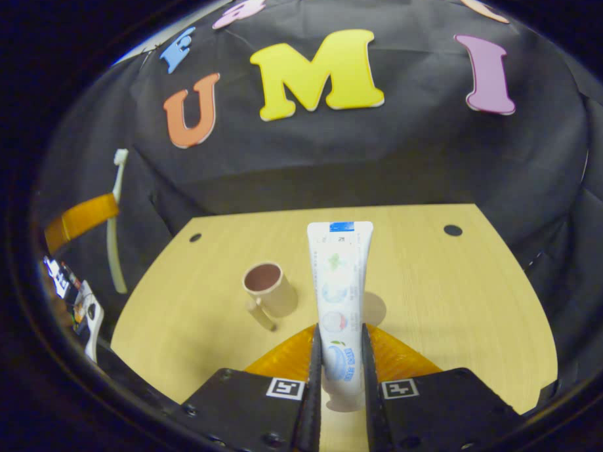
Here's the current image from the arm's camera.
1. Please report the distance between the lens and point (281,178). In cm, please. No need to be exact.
About 66 cm.
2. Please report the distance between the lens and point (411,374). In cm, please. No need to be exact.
About 6 cm.
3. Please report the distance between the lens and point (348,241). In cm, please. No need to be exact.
About 12 cm.
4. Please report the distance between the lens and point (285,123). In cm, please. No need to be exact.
About 56 cm.
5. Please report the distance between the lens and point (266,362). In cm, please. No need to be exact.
About 9 cm.
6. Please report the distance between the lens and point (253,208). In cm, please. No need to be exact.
About 77 cm.
